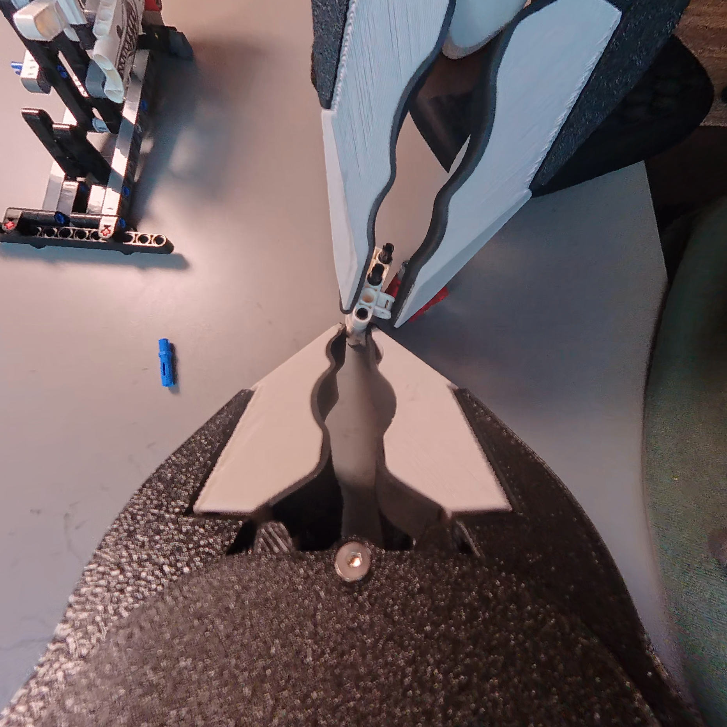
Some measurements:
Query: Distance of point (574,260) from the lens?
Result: 17.8 centimeters
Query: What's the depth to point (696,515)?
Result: 12.8 centimeters
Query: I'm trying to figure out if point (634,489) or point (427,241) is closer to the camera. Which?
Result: point (427,241)
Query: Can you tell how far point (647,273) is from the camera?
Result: 17.7 centimeters
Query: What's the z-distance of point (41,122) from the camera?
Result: 14.9 centimeters
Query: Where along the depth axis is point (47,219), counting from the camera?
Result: 16.0 centimeters
